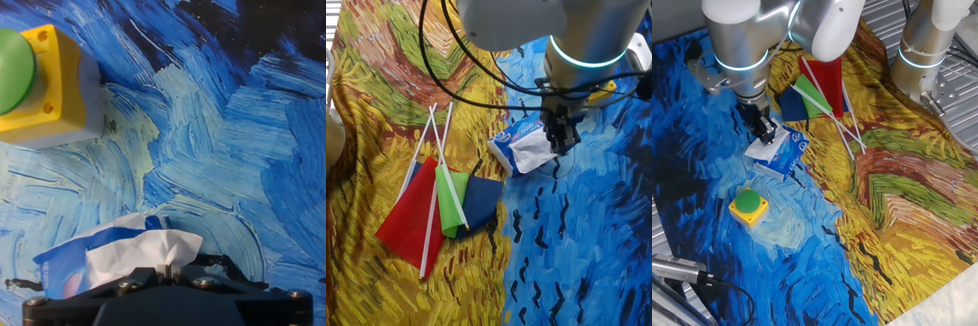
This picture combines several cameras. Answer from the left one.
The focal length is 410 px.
* **estimated depth of the painted cloth at (316, 136):** 27.8 centimeters
* **estimated depth of the blue tissue packet at (68, 262):** 26.2 centimeters
* **estimated depth of the napkin at (145, 253):** 24.1 centimeters
* **estimated depth of the surface at (135, 61):** 33.3 centimeters
* **estimated depth of the surface at (186, 73):** 31.7 centimeters
* **estimated depth of the surface at (13, 184):** 35.1 centimeters
* **the surface at (260, 200) camera range:** 28.4 centimeters
